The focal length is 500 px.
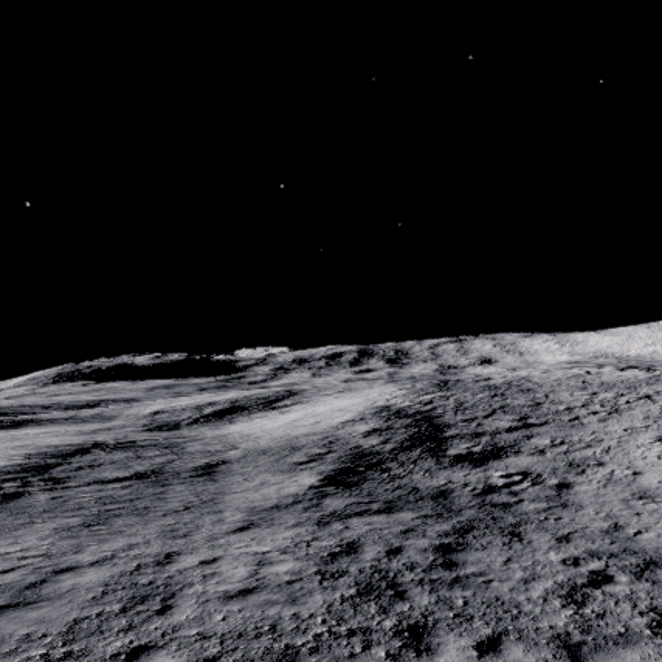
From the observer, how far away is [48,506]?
46.4 ft

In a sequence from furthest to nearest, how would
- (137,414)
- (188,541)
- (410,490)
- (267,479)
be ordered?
(137,414)
(267,479)
(410,490)
(188,541)

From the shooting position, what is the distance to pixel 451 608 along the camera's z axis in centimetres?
799

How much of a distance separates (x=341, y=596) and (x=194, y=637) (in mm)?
2744

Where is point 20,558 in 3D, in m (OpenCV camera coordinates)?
(-6.79, 5.03, 9.84)

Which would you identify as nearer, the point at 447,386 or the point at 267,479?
the point at 267,479

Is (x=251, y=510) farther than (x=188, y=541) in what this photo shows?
Yes

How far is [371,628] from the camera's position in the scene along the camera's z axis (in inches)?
284

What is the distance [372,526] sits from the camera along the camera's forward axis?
1271 cm

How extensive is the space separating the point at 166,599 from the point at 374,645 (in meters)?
3.79

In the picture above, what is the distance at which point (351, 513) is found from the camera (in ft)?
45.7

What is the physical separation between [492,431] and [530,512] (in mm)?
11356

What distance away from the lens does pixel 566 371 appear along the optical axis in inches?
2084

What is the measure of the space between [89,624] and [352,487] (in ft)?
35.0

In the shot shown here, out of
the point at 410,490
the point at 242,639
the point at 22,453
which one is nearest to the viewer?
the point at 242,639

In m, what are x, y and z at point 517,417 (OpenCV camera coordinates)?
(10.26, 5.10, 28.03)

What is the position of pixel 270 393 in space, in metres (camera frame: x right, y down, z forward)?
(-6.52, 6.99, 51.85)

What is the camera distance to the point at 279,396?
48.1 meters

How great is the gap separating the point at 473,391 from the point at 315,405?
1245cm

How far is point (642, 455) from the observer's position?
20056 mm

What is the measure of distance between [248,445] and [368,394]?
20060mm

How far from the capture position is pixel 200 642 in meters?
6.63
